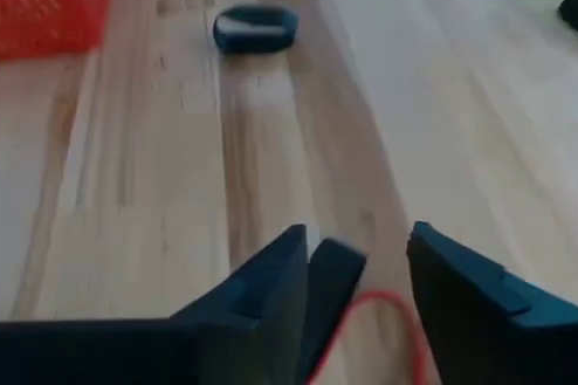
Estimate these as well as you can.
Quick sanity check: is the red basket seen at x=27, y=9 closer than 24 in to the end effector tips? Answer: Yes
